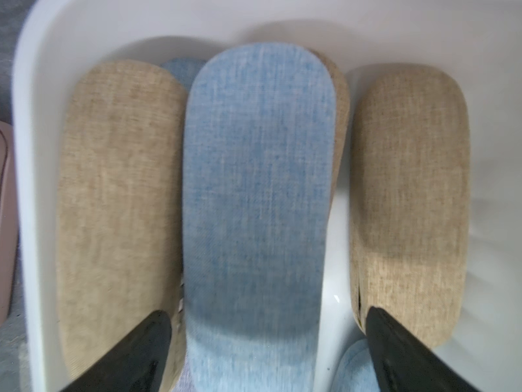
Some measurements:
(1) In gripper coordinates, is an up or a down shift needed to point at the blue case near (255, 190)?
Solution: up
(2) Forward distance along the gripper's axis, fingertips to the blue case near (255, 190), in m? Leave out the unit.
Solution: 0.008
